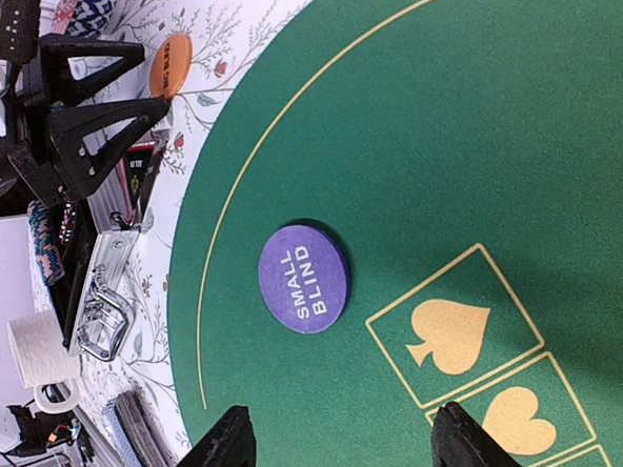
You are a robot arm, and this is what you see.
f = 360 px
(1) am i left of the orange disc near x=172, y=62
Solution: No
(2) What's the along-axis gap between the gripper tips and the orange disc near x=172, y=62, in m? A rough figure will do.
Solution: Around 0.17 m
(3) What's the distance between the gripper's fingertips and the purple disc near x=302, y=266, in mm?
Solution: Around 71 mm
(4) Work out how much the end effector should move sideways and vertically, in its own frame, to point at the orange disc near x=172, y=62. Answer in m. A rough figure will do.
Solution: 0.11 m to the left / 0.11 m up
